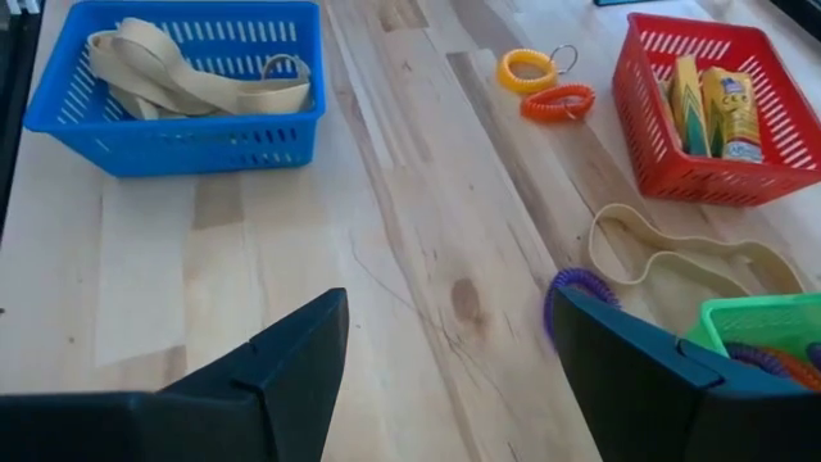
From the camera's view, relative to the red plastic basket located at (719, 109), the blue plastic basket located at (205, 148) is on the left.
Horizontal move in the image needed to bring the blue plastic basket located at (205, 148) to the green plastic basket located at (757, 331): right.
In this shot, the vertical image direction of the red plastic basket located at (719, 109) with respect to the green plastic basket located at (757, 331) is up.
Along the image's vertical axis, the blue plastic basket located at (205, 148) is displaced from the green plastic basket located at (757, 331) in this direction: up.
